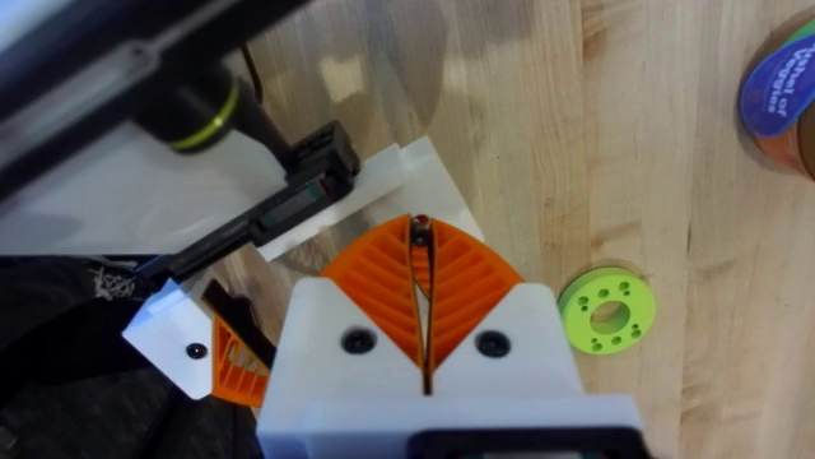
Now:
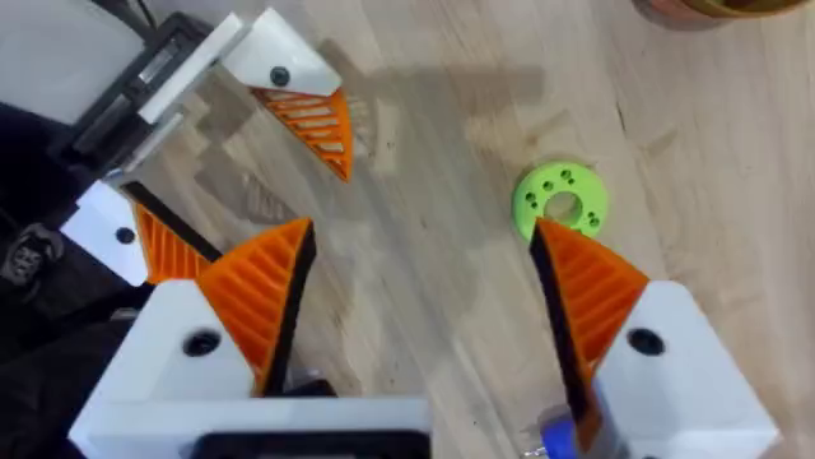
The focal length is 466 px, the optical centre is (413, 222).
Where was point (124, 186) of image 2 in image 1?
[206, 298]
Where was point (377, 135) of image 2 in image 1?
hidden
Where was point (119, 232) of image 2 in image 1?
[190, 348]
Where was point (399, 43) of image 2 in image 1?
[494, 122]
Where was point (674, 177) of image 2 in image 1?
[718, 302]
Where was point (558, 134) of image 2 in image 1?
[624, 242]
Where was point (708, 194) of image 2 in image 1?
[744, 322]
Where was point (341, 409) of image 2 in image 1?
on the gripper
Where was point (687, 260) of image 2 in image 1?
[704, 375]
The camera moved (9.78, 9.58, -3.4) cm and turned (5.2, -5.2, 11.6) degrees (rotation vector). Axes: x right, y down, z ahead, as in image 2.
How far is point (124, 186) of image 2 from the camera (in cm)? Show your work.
Same point in image 1: (206, 298)
Lens distortion: small
Corrected for the turn = (206, 298) rotated by (-5.2, 5.2, -11.6) degrees = (274, 374)
Shift in y = 374 - 186 = 188 px
Pixels from centre = 374 - 222 = 152 px
Depth = (focal length · move down - pixels from centre · move ahead) / shift = (466 · 9.58 - 152 · (-3.4)) / 188 = (4464.28 - (-516.8)) / 188 = 4981.08 / 188 = 26.5 cm
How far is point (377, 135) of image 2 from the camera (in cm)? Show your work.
Same point in image 1: hidden, so can't triangulate
Estimated depth ≈ 43.6 cm
